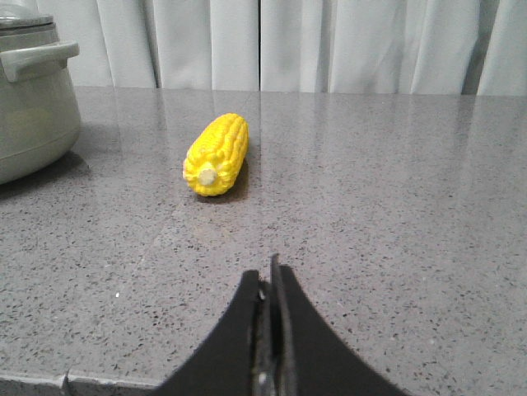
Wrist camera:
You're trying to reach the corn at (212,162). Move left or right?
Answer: left
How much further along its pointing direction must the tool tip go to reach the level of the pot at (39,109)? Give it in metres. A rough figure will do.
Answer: 0.27
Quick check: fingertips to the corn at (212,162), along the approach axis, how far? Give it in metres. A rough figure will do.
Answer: 0.22
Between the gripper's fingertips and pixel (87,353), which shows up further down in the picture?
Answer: pixel (87,353)
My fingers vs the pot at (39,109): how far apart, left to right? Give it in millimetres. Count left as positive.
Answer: +204
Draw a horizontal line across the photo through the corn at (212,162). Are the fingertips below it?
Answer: yes
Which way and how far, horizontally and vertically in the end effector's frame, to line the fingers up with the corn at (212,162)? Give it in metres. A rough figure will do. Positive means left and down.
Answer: (+0.04, +0.03)
